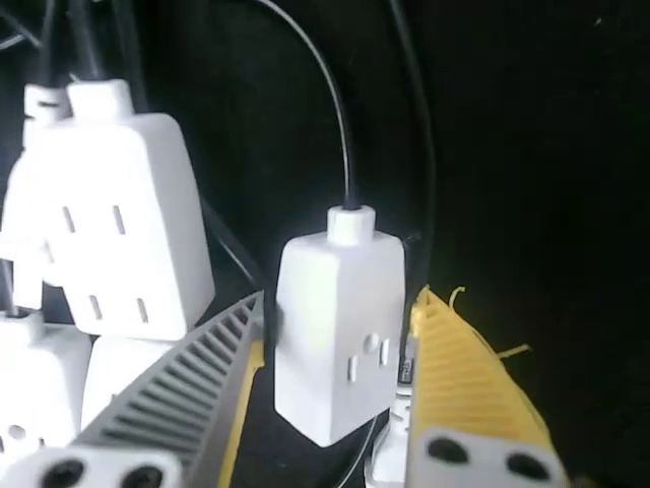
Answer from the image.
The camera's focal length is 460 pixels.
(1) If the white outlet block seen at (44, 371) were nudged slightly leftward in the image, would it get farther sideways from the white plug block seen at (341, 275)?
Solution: Yes.
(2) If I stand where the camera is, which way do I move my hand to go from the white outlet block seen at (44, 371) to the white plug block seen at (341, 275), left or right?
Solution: Right.
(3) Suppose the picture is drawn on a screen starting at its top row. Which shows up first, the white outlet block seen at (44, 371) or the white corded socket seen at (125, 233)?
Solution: The white corded socket.
